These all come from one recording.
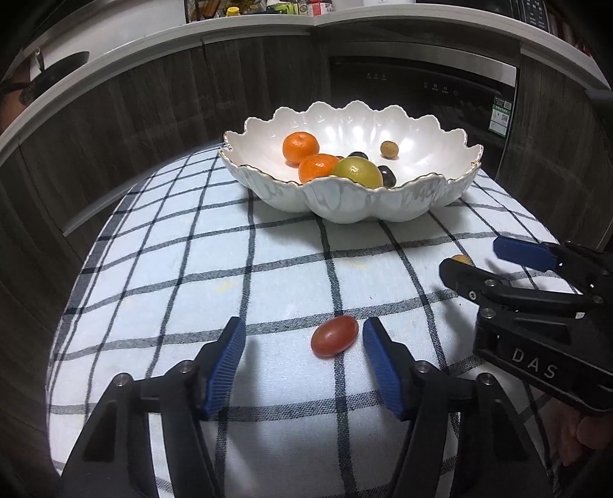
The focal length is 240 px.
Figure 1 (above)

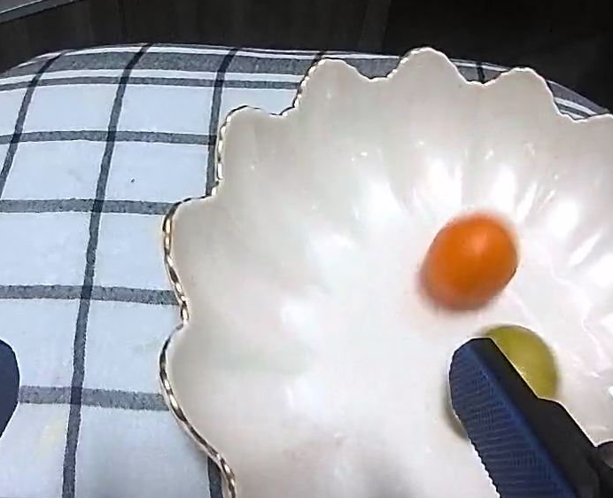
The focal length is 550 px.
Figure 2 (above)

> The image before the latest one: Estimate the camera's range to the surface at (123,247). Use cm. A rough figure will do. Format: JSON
{"answer_cm": 21}
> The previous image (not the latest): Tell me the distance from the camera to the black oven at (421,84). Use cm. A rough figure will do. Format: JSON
{"answer_cm": 41}
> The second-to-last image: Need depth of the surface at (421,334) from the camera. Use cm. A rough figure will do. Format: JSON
{"answer_cm": 13}
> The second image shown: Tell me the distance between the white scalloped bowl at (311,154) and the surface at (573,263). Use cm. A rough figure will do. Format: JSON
{"answer_cm": 16}
